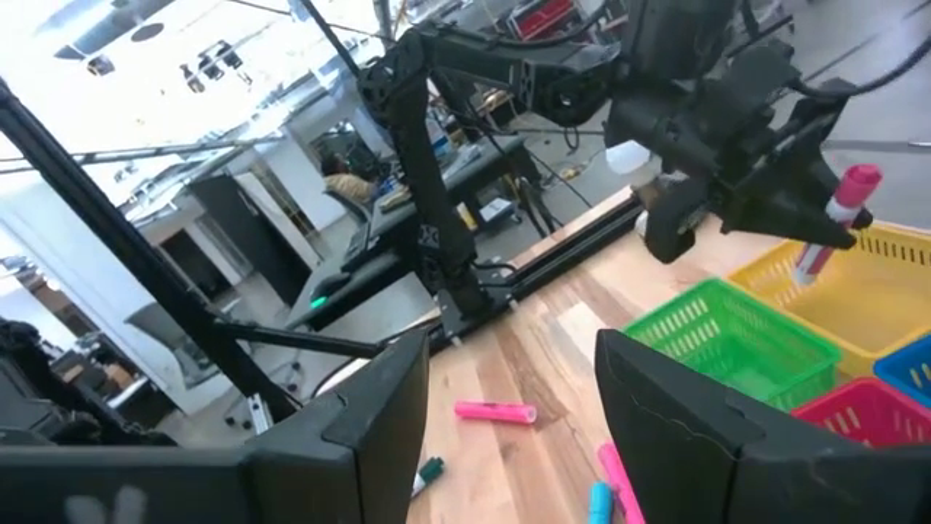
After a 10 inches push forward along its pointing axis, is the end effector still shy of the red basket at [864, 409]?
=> no
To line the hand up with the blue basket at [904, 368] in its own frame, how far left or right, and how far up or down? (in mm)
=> 251 millimeters right and 102 millimeters down
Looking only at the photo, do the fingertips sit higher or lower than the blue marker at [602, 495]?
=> higher
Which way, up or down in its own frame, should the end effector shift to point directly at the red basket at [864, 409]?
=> down
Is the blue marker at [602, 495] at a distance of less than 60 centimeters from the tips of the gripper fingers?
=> yes
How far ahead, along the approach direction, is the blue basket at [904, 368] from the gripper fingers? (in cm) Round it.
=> about 15 centimeters
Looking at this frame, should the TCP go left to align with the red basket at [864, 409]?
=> no
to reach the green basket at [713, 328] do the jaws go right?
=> yes
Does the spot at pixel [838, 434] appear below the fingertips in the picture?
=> yes
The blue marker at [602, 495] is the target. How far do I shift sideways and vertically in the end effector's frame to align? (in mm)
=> 94 millimeters right and 239 millimeters down
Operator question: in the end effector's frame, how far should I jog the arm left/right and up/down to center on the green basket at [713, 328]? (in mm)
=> 222 millimeters right and 157 millimeters down
